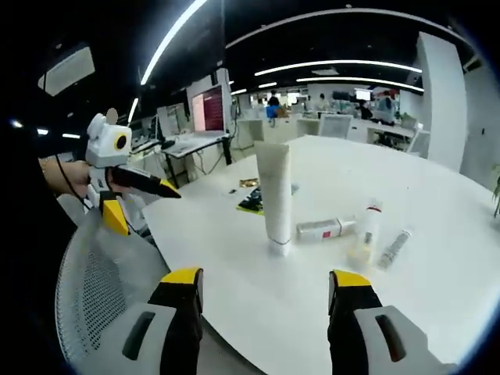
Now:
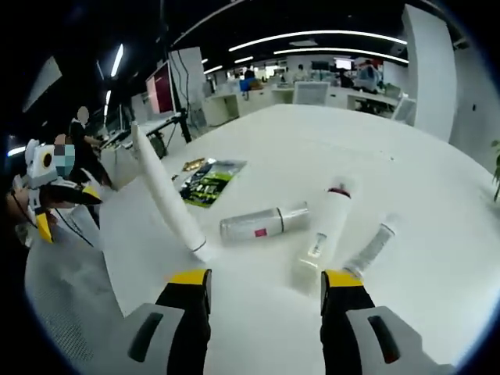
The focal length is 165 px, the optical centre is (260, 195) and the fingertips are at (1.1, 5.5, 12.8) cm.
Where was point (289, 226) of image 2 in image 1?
[344, 232]
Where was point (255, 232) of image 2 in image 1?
[323, 234]
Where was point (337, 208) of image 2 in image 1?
[375, 221]
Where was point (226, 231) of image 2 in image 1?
[301, 232]
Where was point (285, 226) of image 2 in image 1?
[342, 231]
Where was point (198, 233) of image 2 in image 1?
[287, 231]
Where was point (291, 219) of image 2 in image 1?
[347, 227]
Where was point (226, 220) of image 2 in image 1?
[301, 224]
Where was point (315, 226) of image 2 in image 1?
[360, 232]
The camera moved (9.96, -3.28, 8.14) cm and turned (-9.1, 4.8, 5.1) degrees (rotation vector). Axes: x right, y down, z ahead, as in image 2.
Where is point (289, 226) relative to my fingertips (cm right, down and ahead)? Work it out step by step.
In image 1: (344, 232)
Lens distortion: too large to triangulate
Depth by eye: about 21.6 cm
Right of the camera: about 3.9 cm
Down from the camera: about 4.3 cm
From the fingertips = (right, down, depth) - fingertips = (3.9, 4.3, 21.6) - (1.1, 5.5, 12.8) = (2.8, -1.2, 8.8) cm
Is that point where the fingertips would close? no
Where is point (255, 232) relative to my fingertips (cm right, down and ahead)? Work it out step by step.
In image 1: (323, 234)
Lens distortion: too large to triangulate
Depth by eye: about 21.3 cm
Right of the camera = (x - centre x) * depth / focal length = (255 - 260) * 21.3 / 165 = -0.6 cm
Down from the camera = (y - centre y) * depth / focal length = (232 - 195) * 21.3 / 165 = 4.8 cm
From the fingertips = (right, down, depth) - fingertips = (-0.6, 4.8, 21.3) - (1.1, 5.5, 12.8) = (-1.7, -0.7, 8.5) cm
Is that point where the fingertips would close? no
